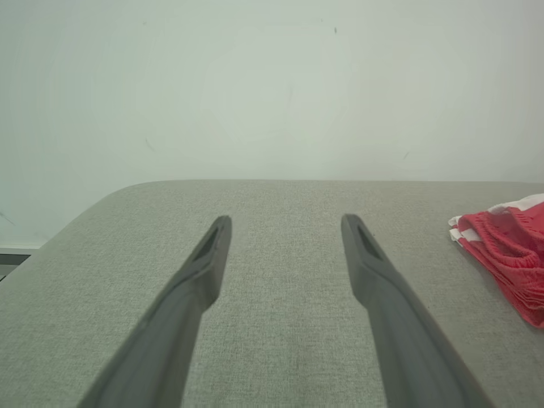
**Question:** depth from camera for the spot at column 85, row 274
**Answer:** About 11.4 in

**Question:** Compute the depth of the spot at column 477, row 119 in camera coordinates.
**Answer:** About 23.0 in

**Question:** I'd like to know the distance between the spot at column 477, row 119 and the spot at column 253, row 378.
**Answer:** About 27.3 in

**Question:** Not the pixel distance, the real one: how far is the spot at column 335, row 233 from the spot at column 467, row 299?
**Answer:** About 5.7 in

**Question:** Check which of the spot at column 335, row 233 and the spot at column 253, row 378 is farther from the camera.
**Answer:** The spot at column 335, row 233

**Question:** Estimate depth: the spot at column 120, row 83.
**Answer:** About 23.3 in

